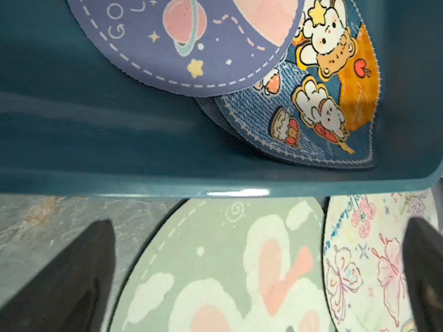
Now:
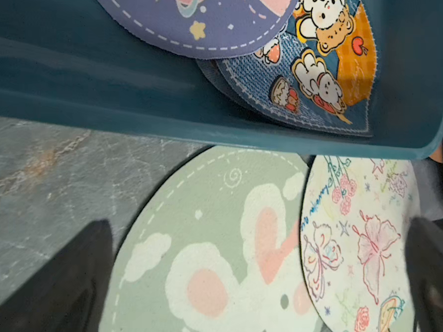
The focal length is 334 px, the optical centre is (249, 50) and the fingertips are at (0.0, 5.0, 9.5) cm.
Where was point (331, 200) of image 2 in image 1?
[351, 223]
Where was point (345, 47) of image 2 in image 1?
[347, 71]
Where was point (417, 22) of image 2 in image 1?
[419, 43]
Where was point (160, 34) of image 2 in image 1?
[157, 75]
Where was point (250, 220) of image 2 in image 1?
[253, 253]
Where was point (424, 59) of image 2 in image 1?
[427, 80]
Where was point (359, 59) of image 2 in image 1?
[361, 81]
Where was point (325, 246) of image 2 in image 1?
[346, 269]
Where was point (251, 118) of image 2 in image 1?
[250, 156]
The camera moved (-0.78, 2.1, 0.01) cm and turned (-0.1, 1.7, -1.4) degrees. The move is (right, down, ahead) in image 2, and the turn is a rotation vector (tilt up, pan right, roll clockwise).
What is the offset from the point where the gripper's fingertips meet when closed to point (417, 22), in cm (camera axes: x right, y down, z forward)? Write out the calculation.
Match in image 1: (419, 43)
Lens distortion: small
With the camera's turn undone = (419, 43) rotated by (0.1, -1.7, 1.4) degrees = (407, 46)
Disparity in y = 46 - 22 = 24 px
Pixels from centre = 46 - 50 = -4 px
Depth = (focal length × move down - pixels from centre × move ahead) / disparity = (334 × 2.1 - (-4) × 0.01) / 24 = (701.4 - (-0.04)) / 24 = 701.44 / 24 = 29.2 cm
Right of the camera = (x - centre x) × depth / focal length = (417 - 249) × 29.2 / 334 = 14.7 cm
Down from the camera = (y - centre y) × depth / focal length = (22 - 50) × 29.2 / 334 = -2.4 cm
From the fingertips = (right, down, depth) - fingertips = (14.7, -2.4, 29.2) - (0.0, 5.0, 9.5) = (14.7, -7.4, 19.7) cm
Would the fingertips close on that exact spot? no
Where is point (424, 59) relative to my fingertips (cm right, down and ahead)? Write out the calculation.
Match in image 1: (427, 80)
Lens distortion: small
With the camera's turn undone = (427, 80) rotated by (0.1, -1.7, 1.4) degrees = (414, 83)
Disparity in y = 83 - 59 = 24 px
Pixels from centre = 83 - 50 = 33 px
Depth = (focal length × move down - pixels from centre × move ahead) / disparity = (334 × 2.1 - 33 × 0.01) / 24 = (701.4 - 0.33) / 24 = 701.07 / 24 = 29.2 cm
Right of the camera = (x - centre x) × depth / focal length = (424 - 249) × 29.2 / 334 = 15.3 cm
Down from the camera = (y - centre y) × depth / focal length = (59 - 50) × 29.2 / 334 = 0.8 cm
From the fingertips = (right, down, depth) - fingertips = (15.3, 0.8, 29.2) - (0.0, 5.0, 9.5) = (15.3, -4.2, 19.7) cm
Would the fingertips close on that exact spot? no
